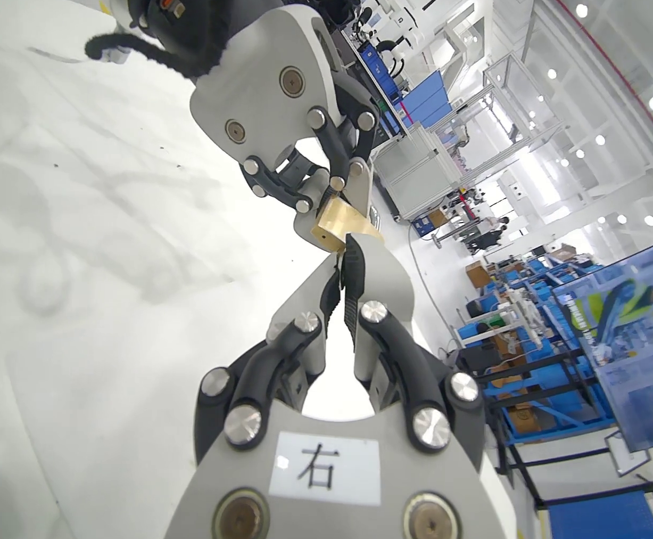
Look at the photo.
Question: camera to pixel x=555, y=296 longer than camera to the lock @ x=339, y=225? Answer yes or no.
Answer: Yes

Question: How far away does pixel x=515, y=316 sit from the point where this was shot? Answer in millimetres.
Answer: 3002 mm

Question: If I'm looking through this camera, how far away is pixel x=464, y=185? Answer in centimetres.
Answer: 302.3 cm

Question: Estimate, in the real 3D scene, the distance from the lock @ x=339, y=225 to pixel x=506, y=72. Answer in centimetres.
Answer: 396.0 cm

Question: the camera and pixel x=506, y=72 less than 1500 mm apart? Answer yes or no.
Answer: No

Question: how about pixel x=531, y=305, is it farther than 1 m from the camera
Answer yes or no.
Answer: Yes

